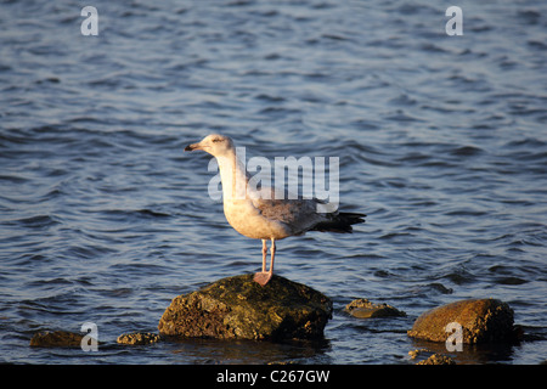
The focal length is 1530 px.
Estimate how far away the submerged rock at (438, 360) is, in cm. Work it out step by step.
Edge pixels: (415, 363), (455, 363)
Actual size ≈ 36.5 cm
Apparent size = 455 − 415 = 40 px
Distance from the camera = focal length × actual size / apparent size = 1530 × 36.5 / 40 = 1396.1 cm
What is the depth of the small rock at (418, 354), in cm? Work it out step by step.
Edge pixels: (408, 357), (427, 349)
Actual size ≈ 19.6 cm
Apparent size = √((427 − 408)² + (357 − 349)²) = 21 px
Distance from the camera = focal length × actual size / apparent size = 1530 × 19.6 / 21 = 1428.0 cm
